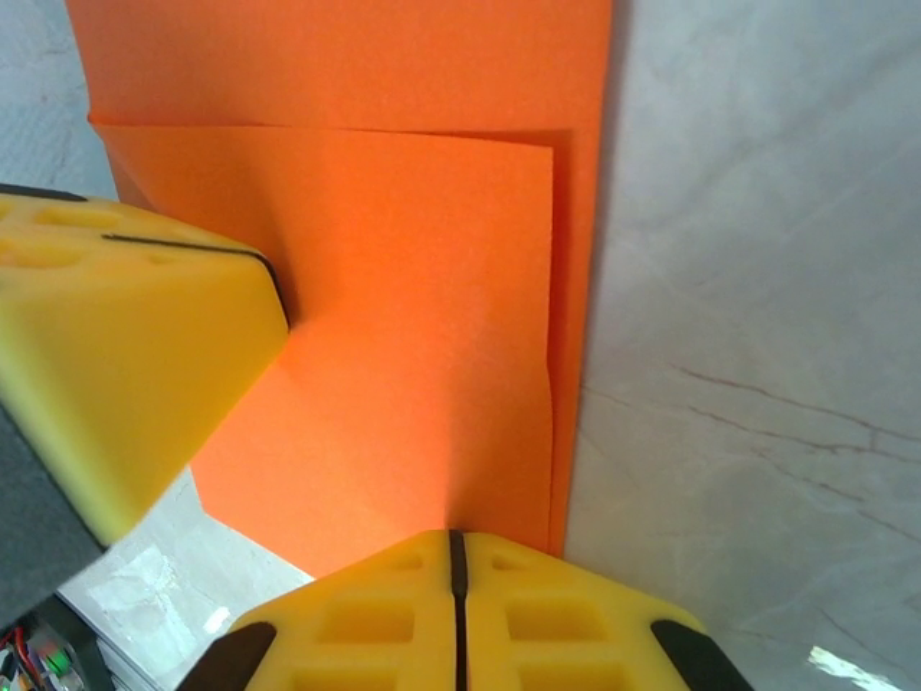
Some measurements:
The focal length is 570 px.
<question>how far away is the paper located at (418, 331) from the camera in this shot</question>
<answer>77 millimeters</answer>
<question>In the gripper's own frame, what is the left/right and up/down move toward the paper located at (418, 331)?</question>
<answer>left 6 millimeters / up 40 millimeters</answer>
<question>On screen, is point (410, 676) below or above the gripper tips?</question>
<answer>below</answer>
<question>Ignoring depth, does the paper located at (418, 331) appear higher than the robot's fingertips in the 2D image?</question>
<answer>yes</answer>
